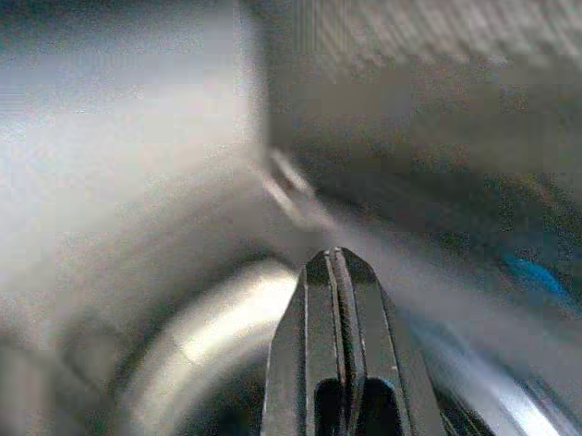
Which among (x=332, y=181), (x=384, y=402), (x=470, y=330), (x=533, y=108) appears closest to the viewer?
(x=384, y=402)

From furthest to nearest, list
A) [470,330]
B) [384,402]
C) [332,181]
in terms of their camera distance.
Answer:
[332,181], [470,330], [384,402]

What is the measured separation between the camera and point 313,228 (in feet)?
1.254

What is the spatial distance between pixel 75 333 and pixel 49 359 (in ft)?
0.097

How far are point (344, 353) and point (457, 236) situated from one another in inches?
9.75

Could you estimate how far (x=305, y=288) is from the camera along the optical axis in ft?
0.282

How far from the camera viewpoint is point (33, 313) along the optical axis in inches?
12.95

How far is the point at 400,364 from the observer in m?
0.069

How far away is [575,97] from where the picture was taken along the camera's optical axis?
207mm

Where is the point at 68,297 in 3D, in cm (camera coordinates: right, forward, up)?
(-20.9, 34.9, -7.5)

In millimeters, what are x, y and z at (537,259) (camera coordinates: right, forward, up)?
(168, 251, -28)

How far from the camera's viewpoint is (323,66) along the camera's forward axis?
32.9 centimetres

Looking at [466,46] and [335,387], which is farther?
[466,46]

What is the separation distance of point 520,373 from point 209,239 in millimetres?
303

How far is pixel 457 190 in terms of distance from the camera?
28.7 centimetres

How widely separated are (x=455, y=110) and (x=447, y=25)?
56 millimetres

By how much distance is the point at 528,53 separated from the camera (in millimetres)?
213

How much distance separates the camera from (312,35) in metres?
0.321

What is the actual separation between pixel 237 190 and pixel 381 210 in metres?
0.163

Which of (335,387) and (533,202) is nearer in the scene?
(335,387)

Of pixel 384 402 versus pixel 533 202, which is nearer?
pixel 384 402

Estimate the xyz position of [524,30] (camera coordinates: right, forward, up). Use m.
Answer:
(0.134, 0.209, 0.107)

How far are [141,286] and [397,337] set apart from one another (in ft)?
1.157
